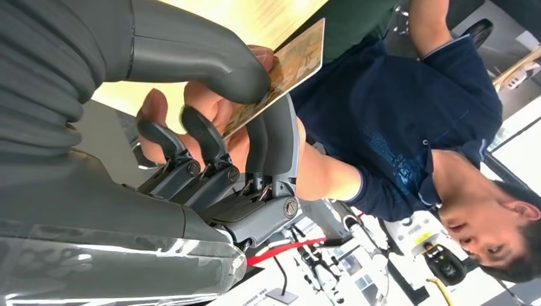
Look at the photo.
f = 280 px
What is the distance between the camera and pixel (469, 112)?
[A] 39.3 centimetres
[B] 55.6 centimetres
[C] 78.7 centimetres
[B] 55.6 centimetres
